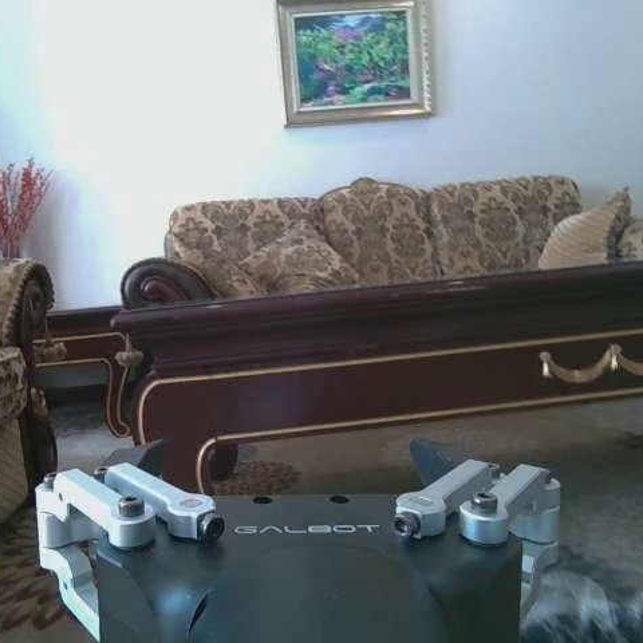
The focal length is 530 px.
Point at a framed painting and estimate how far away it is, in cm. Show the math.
Pixel: (354, 60)
Edge pixels: (282, 63), (432, 57)
Size in the image = √((432 − 282)² + (63 − 57)²) = 150 px
True size ≈ 80.5 cm
Distance = focal length × true size ÷ size in the image = 530 × 80.5 ÷ 150 = 284.4 cm
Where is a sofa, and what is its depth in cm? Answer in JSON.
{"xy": [381, 235], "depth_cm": 255.9}
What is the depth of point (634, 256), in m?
2.000
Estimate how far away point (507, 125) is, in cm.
287.5
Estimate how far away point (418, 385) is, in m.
0.789
